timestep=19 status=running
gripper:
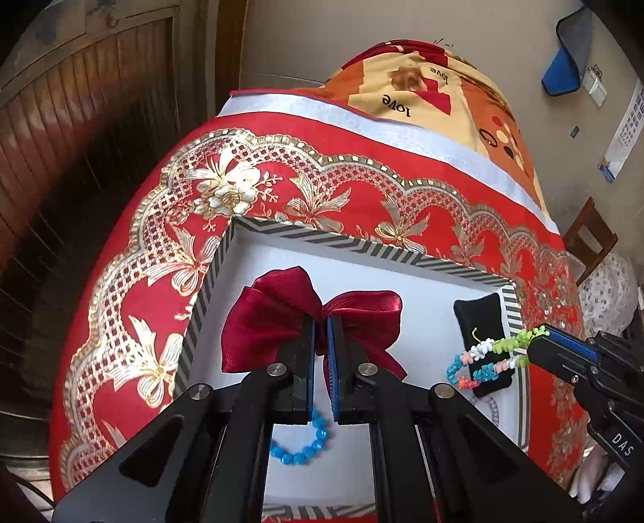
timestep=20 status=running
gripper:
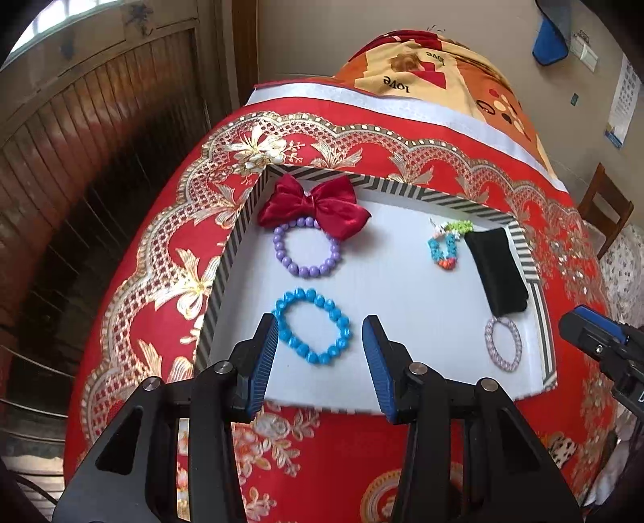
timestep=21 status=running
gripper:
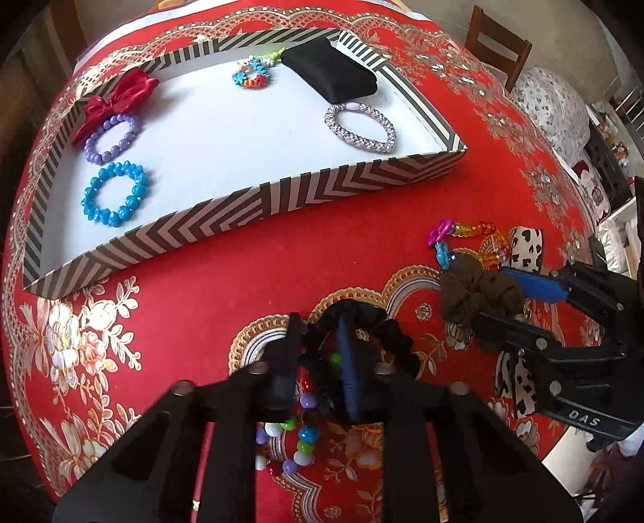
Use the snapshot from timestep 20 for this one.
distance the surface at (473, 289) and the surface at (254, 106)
My estimate is 41.7 centimetres.
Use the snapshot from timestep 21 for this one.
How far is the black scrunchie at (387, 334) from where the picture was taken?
Its depth is about 12.8 centimetres.
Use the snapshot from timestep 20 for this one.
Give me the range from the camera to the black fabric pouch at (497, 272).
21.2 centimetres or so.
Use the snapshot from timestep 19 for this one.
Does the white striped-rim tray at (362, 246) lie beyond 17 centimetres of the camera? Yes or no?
yes
